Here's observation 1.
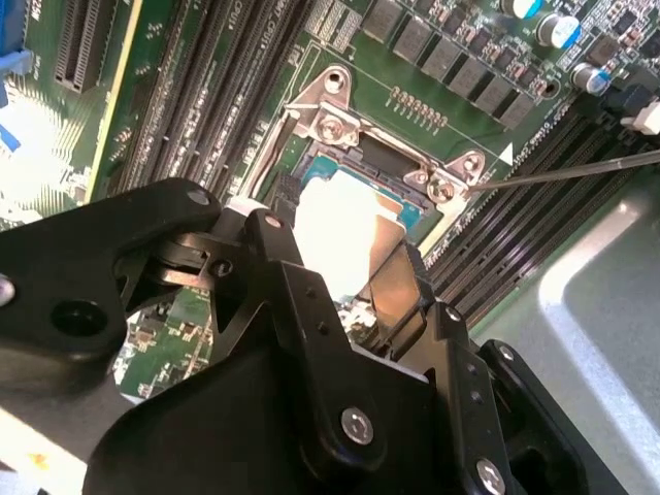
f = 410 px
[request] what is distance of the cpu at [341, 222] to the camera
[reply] It's 14.3 cm away.
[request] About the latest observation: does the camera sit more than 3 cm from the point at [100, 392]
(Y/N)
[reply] Y.
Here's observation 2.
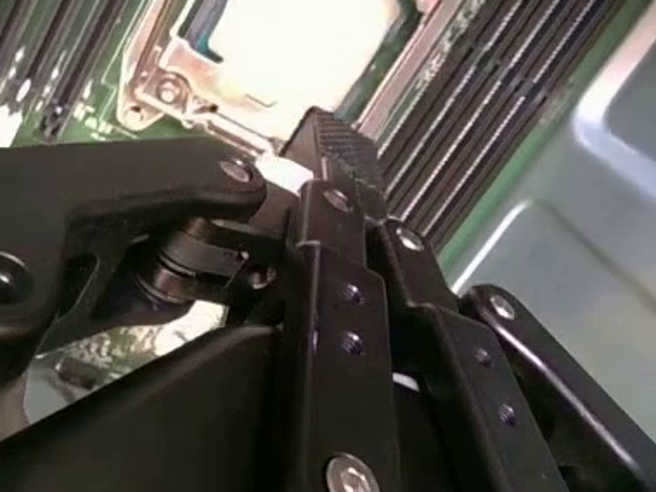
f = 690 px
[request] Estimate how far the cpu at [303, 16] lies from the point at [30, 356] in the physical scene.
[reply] Just about 13.5 cm.
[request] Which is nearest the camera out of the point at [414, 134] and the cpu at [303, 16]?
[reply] Going with the cpu at [303, 16].
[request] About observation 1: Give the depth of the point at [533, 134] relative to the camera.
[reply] I'd estimate 13.8 cm.
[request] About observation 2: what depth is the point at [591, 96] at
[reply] About 21.5 cm from the camera.
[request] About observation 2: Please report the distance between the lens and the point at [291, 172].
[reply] Around 13.6 cm.
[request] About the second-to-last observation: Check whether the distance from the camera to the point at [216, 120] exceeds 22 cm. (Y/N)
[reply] N.
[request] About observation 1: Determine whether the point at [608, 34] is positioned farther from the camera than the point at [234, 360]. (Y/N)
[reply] Y.
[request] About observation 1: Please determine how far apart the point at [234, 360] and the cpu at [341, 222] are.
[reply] It's about 7.9 cm.
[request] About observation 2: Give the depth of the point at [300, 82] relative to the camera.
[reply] 19.0 cm from the camera.
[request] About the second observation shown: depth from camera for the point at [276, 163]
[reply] 13.7 cm, roughly.
